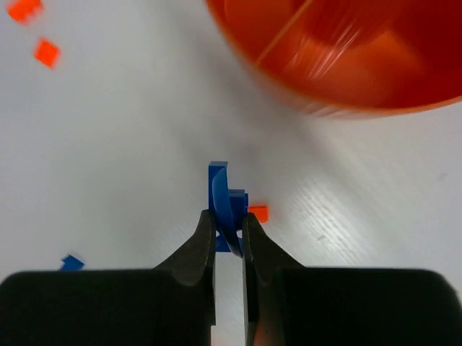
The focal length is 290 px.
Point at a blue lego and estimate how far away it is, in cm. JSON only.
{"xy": [228, 205], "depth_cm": 13.1}
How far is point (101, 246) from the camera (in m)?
0.233
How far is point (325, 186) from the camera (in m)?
0.204
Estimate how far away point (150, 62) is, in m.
0.206
